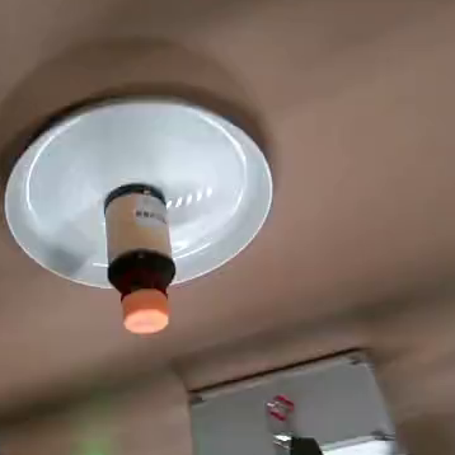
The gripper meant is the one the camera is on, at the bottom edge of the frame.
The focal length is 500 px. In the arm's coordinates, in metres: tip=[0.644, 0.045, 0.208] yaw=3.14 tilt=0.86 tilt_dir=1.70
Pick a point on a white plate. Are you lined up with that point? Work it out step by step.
White plate: at (178, 148)
Going straight down, the gripper lands at: (103, 67)
Error right in the picture: about 0.039 m
Error up in the picture: about -0.056 m
Picture right, in the arm's axes = (cos(yaw), sin(yaw)) = (cos(3.14), sin(3.14)) = (-1.000, 0.002)
Picture up, in the arm's axes = (-sin(yaw), cos(yaw)) = (-0.002, -1.000)
Move = error right * picture right + error up * picture up = 0.039 * (-1.000, 0.002) + (-0.056) * (-0.002, -1.000) = (-0.039, 0.056) m
Goal = tip + move = (0.644, 0.045) + (-0.039, 0.056) = (0.605, 0.101) m
Distance to move = sqrt((-0.039)^2 + 0.056^2) = 0.068 m
Lined up (within 0.02 m)? 0.068 >= 0.02, so no
